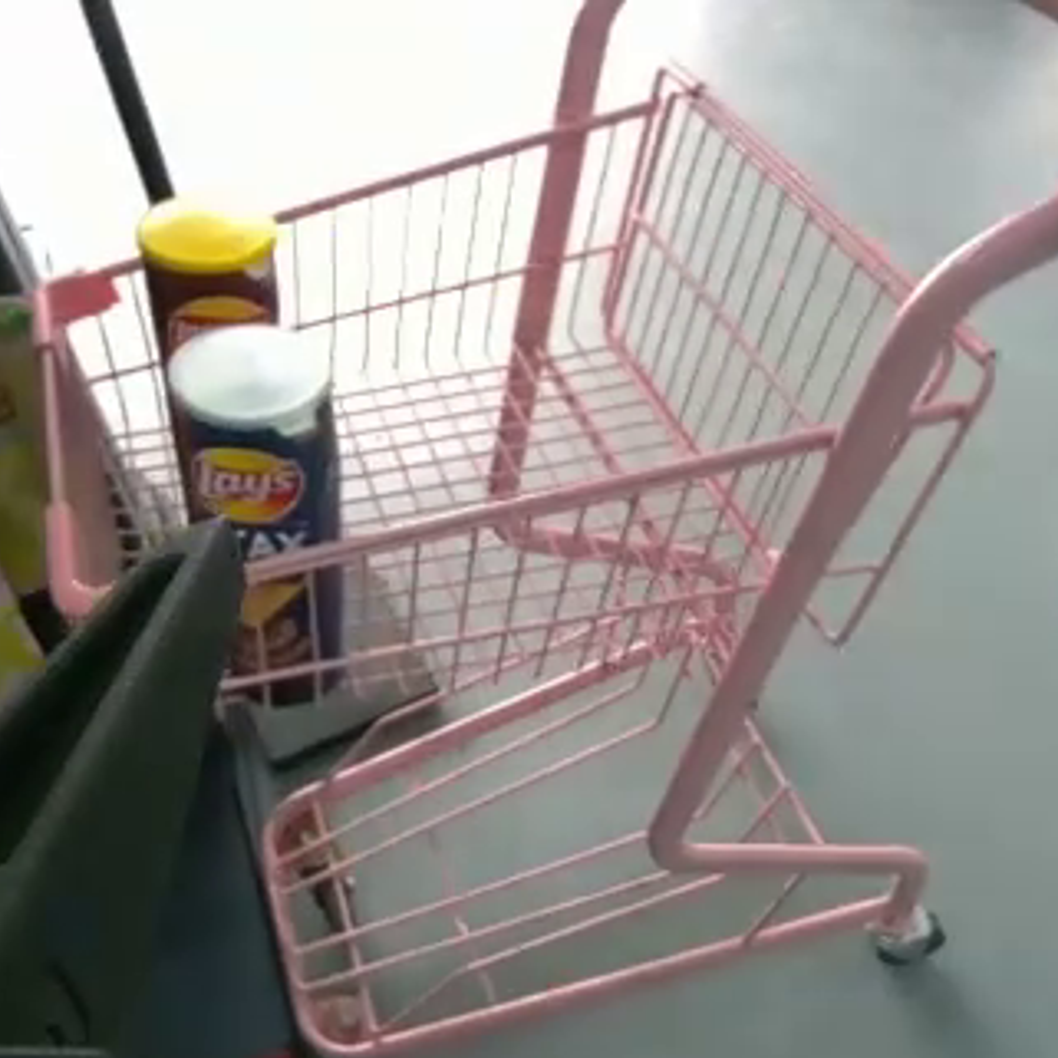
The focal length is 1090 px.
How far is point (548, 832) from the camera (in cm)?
123.7
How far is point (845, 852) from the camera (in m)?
0.896
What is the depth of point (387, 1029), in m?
1.055
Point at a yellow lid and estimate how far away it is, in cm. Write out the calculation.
Location: (196, 242)
Edges: (138, 226), (271, 253)
Apparent size = √((271 − 138)² + (253 − 226)²) = 136 px
True size ≈ 6.6 cm
Depth = focal length × true size / apparent size = 1090 × 6.6 / 136 = 52.9 cm
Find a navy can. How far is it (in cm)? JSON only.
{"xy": [248, 377], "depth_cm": 45.9}
